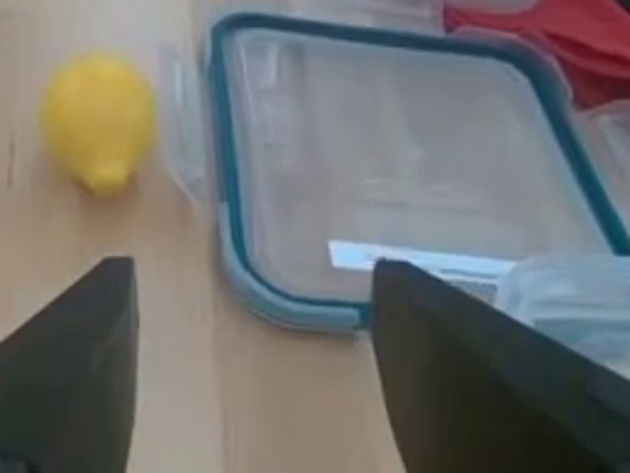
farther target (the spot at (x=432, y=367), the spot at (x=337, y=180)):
spot at (x=337, y=180)
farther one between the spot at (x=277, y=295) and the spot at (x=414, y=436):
spot at (x=277, y=295)
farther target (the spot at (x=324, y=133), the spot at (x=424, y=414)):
spot at (x=324, y=133)
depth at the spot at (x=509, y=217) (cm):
34.5
